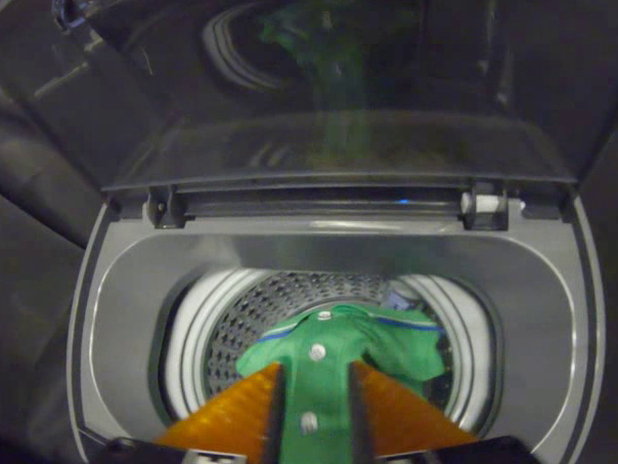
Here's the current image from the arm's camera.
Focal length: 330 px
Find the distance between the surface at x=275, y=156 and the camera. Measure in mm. Roughly 183 millimetres.
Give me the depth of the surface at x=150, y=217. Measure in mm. Roughly 205 millimetres.
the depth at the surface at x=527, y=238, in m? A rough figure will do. Roughly 0.15 metres.
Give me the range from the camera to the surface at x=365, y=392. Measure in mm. Roughly 110 millimetres.
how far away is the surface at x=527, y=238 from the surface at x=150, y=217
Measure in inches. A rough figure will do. Roughly 9 inches.
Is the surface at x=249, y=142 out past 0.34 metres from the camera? Nope.
